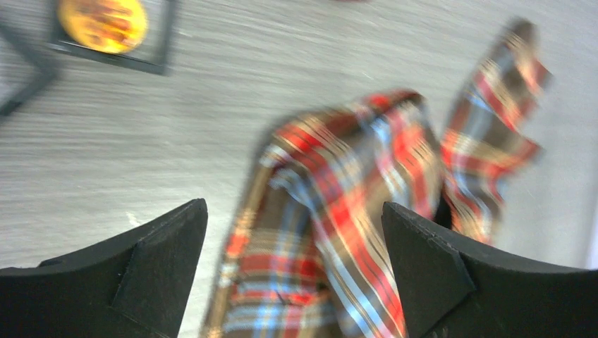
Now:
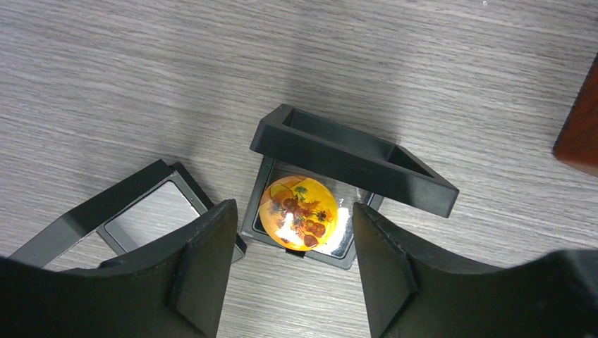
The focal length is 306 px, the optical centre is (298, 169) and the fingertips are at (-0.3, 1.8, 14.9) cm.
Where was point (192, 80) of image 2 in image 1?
out of view
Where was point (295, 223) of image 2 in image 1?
[100, 21]
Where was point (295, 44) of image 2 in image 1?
out of view
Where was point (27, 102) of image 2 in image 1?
out of view
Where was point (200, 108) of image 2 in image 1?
out of view
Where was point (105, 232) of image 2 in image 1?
out of view
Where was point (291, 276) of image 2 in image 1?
[118, 101]
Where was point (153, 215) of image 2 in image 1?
out of view
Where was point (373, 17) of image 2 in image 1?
out of view
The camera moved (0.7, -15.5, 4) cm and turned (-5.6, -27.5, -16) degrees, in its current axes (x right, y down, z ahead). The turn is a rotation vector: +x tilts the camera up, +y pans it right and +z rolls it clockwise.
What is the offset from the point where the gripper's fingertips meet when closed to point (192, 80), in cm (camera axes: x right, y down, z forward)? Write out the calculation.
Same point in image 1: out of view, so can't triangulate
Estimated depth ≈ 16.1 cm
Right of the camera = (x - centre x) × depth / focal length = (192 - 298) × 16.1 / 306 = -5.6 cm
Down from the camera = (y - centre y) × depth / focal length = (80 - 169) × 16.1 / 306 = -4.7 cm
From the fingertips = (right, down, depth) - fingertips = (-5.6, -4.7, 16.1) - (-0.3, 1.8, 14.9) = (-5.3, -6.5, 1.2) cm
Between the fingers? no
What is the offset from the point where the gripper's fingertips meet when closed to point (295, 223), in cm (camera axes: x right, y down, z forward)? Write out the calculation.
Same point in image 1: (100, 21)
Lens distortion: small
Without the rotation = (100, 21) rotated by (5.6, 27.5, 16) degrees = (308, -20)
Disparity in y = -20 - 223 = -243 px
Pixels from centre = -20 - 169 = -189 px
Depth = (focal length × move down - pixels from centre × move ahead) / disparity = (306 × (-15.5) - (-189) × 4) / (-243) = (-4743 - (-756)) / (-243) = -3987 / (-243) = 16.4 cm
Right of the camera = (x - centre x) × depth / focal length = (295 - 298) × 16.4 / 306 = -0.2 cm
Down from the camera = (y - centre y) × depth / focal length = (223 - 169) × 16.4 / 306 = 2.9 cm
From the fingertips = (right, down, depth) - fingertips = (-0.2, 2.9, 16.4) - (-0.3, 1.8, 14.9) = (0.1, 1.1, 1.5) cm
Between the fingers? maybe
